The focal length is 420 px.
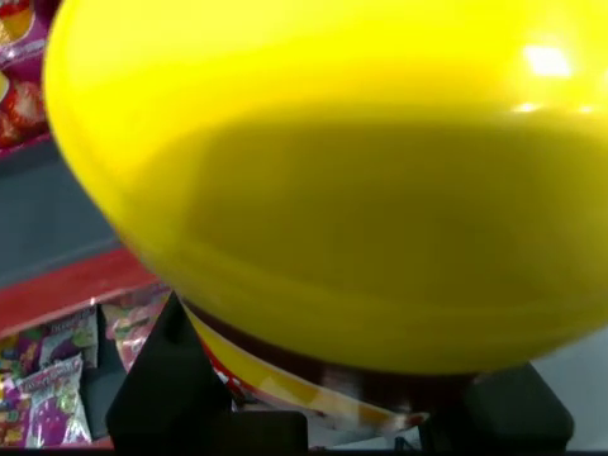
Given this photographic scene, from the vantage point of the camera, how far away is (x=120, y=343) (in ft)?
2.267

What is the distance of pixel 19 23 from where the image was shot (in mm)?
366

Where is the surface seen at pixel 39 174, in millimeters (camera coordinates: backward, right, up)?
(-415, -271, 55)

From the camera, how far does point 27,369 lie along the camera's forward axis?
2.275 feet

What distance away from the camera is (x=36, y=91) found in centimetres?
40.5

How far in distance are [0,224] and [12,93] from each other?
0.458 ft

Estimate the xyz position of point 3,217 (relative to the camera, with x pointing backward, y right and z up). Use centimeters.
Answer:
(-37.6, -28.2, 1.0)

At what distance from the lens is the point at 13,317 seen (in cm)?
33.7

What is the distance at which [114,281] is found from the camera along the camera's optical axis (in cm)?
35.2

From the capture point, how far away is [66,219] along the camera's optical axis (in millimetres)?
365

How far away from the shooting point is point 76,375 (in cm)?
66.7

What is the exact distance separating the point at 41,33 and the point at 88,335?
533 mm

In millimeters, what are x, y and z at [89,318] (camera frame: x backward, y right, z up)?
(-737, -390, -165)

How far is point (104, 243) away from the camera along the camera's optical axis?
340 millimetres
